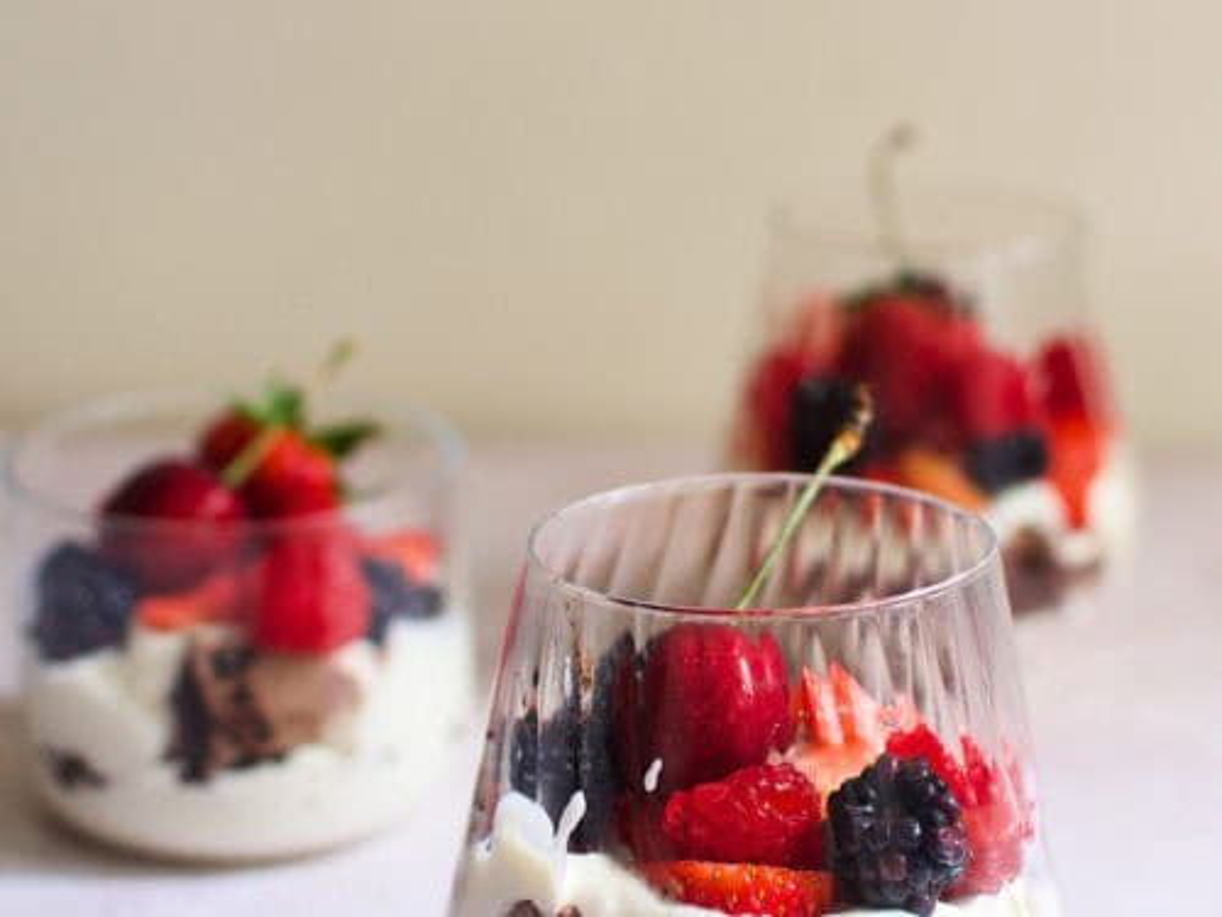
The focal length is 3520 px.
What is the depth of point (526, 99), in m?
0.875
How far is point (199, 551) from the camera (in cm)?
66.7
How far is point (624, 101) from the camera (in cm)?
87.4
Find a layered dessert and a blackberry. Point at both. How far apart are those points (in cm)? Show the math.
Layered dessert: at (243, 646), depth ≈ 66.3 cm
Blackberry: at (573, 749), depth ≈ 52.0 cm
Offset across the image ≈ 6.4 cm
Depth offset = 66.3 - 52.0 = 14.3 cm
Straight-line distance = √(offset across the image² + depth offset²) = √(6.4² + 14.3²) = 15.7 cm
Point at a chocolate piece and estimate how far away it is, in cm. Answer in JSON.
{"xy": [250, 705], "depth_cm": 66.6}
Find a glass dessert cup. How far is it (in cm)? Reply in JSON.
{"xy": [951, 372], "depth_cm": 71.3}
